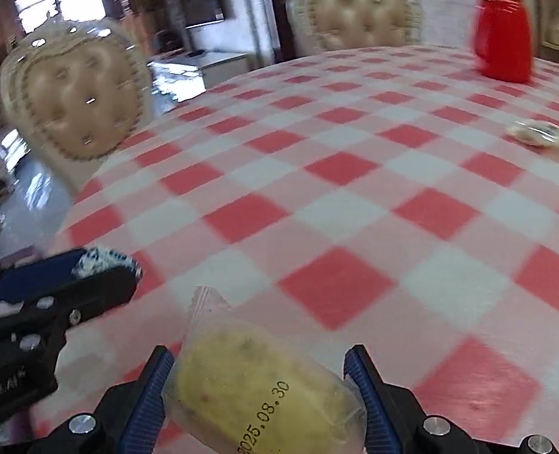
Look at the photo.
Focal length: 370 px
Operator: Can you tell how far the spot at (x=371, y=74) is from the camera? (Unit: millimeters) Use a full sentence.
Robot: The image puts the spot at (x=371, y=74) at a depth of 677 mm.
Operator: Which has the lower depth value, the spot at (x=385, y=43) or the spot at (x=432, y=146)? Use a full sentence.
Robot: Of the spot at (x=385, y=43) and the spot at (x=432, y=146), the one in front from the camera's view is the spot at (x=432, y=146).
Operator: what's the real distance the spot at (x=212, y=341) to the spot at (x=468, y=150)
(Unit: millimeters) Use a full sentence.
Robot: In the real scene, the spot at (x=212, y=341) and the spot at (x=468, y=150) are separated by 362 mm, point to point.
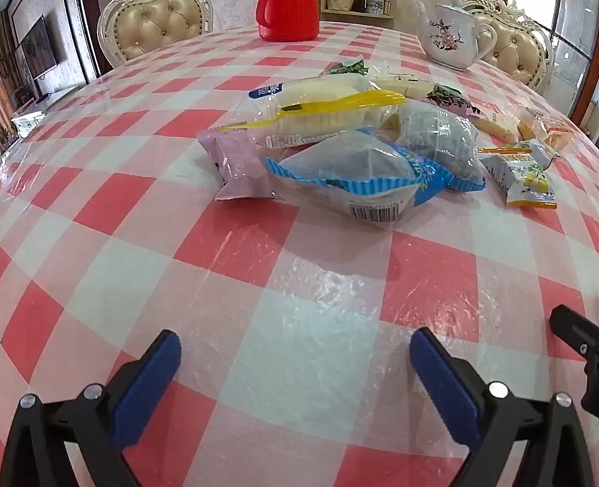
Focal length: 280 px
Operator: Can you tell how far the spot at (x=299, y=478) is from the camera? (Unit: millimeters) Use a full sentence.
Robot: The image puts the spot at (x=299, y=478) at a depth of 78 mm.
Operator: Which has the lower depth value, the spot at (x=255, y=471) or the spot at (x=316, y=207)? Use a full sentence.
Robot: Of the spot at (x=255, y=471) and the spot at (x=316, y=207), the one in front from the camera's view is the spot at (x=255, y=471).
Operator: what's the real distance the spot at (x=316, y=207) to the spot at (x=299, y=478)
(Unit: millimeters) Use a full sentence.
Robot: In the real scene, the spot at (x=316, y=207) and the spot at (x=299, y=478) are separated by 141 mm, point to point.
